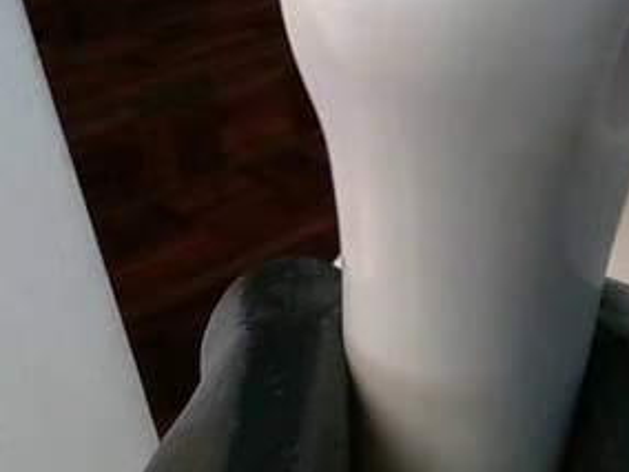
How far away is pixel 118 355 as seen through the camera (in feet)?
2.275

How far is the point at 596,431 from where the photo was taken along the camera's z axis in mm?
67

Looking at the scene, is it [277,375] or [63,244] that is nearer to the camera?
[277,375]

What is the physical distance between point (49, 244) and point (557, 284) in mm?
604

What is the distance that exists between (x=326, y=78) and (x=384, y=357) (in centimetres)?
2.2

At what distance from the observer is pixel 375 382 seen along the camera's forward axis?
0.232ft

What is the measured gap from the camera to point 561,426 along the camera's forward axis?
72mm

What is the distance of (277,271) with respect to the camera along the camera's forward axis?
8.1 cm

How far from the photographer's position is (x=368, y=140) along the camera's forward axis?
6.2cm

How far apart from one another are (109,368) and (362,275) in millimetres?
653

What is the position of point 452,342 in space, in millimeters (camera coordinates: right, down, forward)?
(10, 8, 66)

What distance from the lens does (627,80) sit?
59 millimetres

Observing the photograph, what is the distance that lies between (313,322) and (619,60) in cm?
3.1

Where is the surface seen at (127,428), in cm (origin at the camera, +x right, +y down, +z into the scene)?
(-14.7, 15.3, 72.2)

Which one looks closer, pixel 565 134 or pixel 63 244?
pixel 565 134

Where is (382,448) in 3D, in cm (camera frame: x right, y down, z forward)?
(0.6, 1.8, 7.4)

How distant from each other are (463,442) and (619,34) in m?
0.033

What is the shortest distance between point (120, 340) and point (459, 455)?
0.642 meters

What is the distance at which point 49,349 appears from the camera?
0.661 metres

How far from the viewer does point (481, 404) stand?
6.8 centimetres
